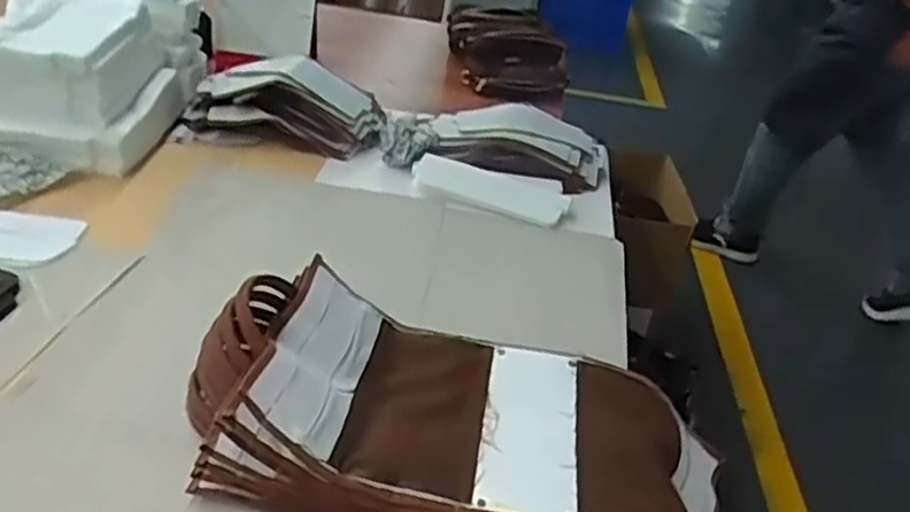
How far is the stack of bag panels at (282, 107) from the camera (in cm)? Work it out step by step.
Endpoints: (199, 83), (385, 119)
Physical size ≈ 31.5 cm
Apparent size = √((385 − 199)² + (119 − 83)²) = 189 px
Focal length ≈ 780 px
Distance from the camera = focal length × physical size / apparent size = 780 × 31.5 / 189 = 130.0 cm
